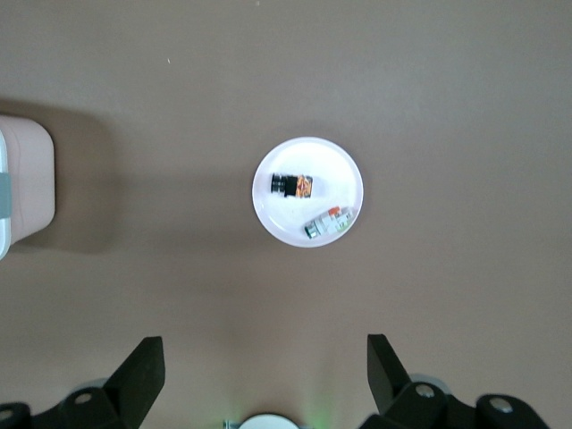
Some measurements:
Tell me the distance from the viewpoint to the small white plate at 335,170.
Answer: About 57.6 cm
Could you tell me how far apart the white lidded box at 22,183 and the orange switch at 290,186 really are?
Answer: About 40.8 cm
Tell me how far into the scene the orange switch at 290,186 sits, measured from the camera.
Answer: About 56.3 cm
